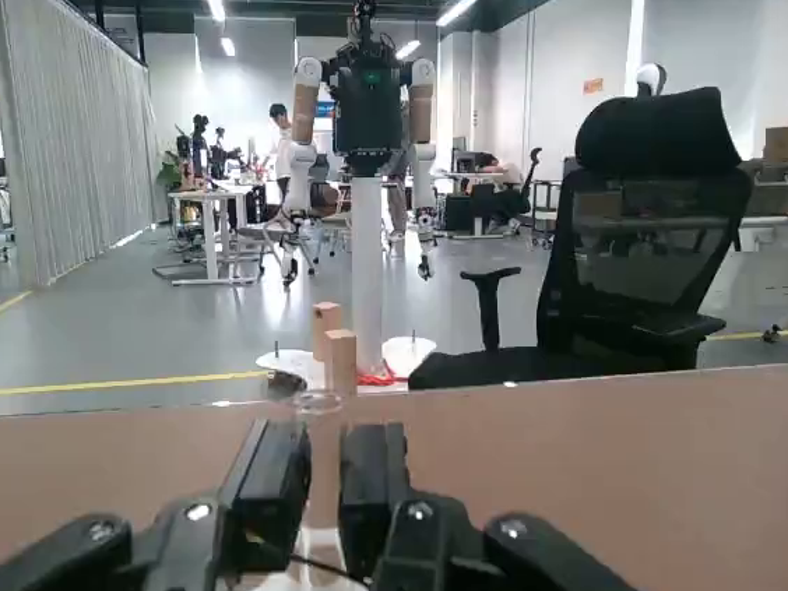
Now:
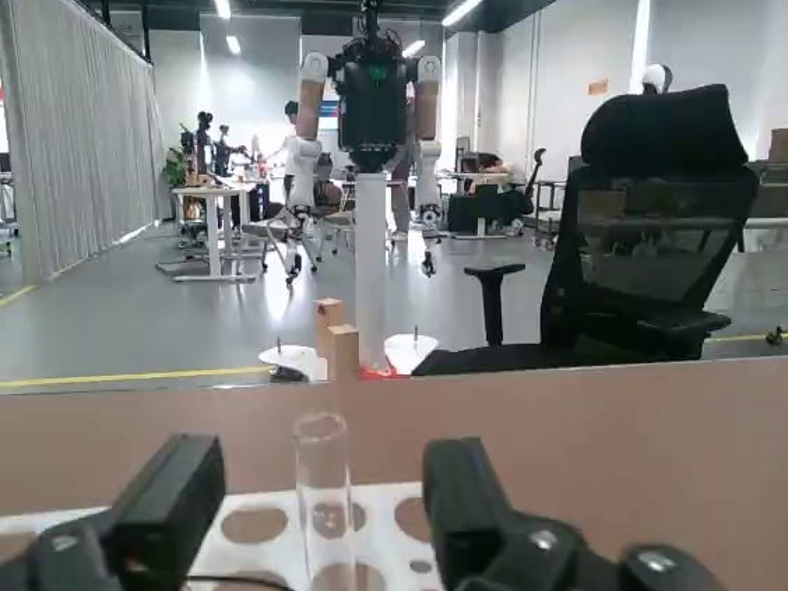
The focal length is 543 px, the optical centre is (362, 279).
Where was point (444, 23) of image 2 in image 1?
[439, 23]
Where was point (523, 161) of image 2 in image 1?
[519, 160]
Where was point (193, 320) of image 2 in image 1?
[191, 324]
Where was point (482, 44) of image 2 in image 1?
[477, 43]
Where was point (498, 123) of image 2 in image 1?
[494, 122]
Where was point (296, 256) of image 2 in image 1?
[293, 260]
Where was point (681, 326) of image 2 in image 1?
[676, 330]
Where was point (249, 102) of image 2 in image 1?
[244, 104]
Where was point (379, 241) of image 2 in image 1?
[376, 243]
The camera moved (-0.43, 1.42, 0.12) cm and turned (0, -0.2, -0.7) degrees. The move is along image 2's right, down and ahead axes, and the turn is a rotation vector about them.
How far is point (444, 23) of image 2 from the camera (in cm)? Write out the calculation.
Same point in image 1: (439, 23)
Lens distortion: small
Corrected for the turn = (439, 23) rotated by (0, 0.2, 0.7) degrees = (444, 24)
Disparity in y = 24 - 23 = 1 px, too small to triangulate
Depth by eye ≈ 673.6 cm
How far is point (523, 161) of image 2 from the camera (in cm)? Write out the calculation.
Same point in image 1: (519, 160)
Lens distortion: small
Corrected for the turn = (519, 160) rotated by (0, 0.2, 0.7) degrees = (523, 162)
Disparity in y = 162 - 161 = 1 px, too small to triangulate
Depth by eye ≈ 709.7 cm
